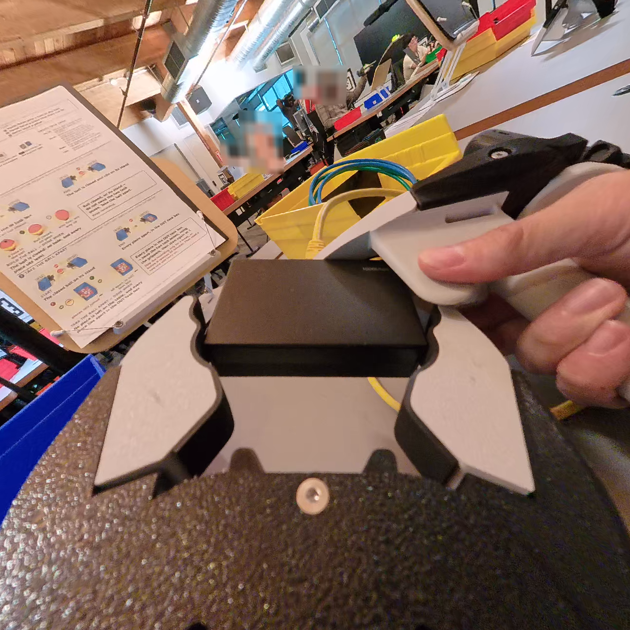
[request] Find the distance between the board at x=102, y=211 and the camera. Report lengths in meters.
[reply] In this image, the depth of the board at x=102, y=211 is roughly 0.455 m.
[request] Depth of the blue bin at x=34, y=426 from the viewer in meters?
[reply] The depth at the blue bin at x=34, y=426 is 0.338 m.
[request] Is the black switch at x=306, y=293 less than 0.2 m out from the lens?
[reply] yep
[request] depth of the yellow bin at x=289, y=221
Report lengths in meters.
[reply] The camera sees the yellow bin at x=289, y=221 at a depth of 0.421 m.
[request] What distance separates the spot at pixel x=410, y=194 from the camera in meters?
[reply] In this image, the depth of the spot at pixel x=410, y=194 is roughly 0.120 m.
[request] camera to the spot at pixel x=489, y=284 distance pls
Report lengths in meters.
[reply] The distance from the camera to the spot at pixel x=489, y=284 is 0.124 m.
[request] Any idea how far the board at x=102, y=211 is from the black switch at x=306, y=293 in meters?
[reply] The estimated distance from the black switch at x=306, y=293 to the board at x=102, y=211 is 0.526 m.
